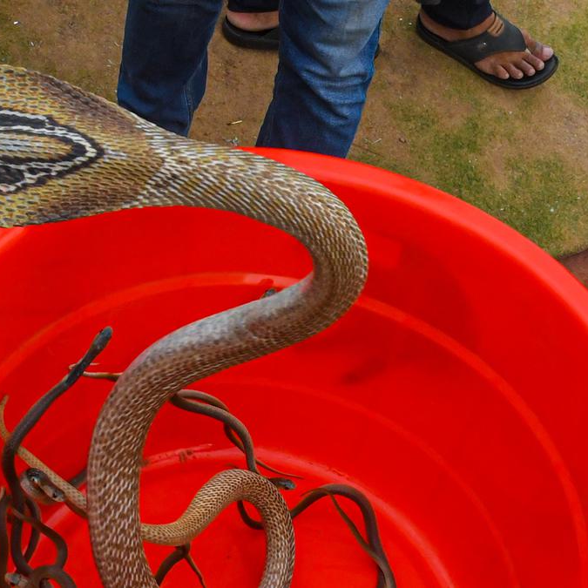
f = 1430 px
What's the depth of the sandal at pixel [488, 50] in this frame in centimeters? Answer: The depth is 250 cm.
What's the depth of pixel [540, 290] in this frame in centimeters? Answer: The depth is 163 cm.
What's the depth of pixel [314, 116] in this frame in centimeters? Answer: The depth is 190 cm.
What's the depth of pixel [179, 219] in this frame in centimeters? Answer: The depth is 173 cm.
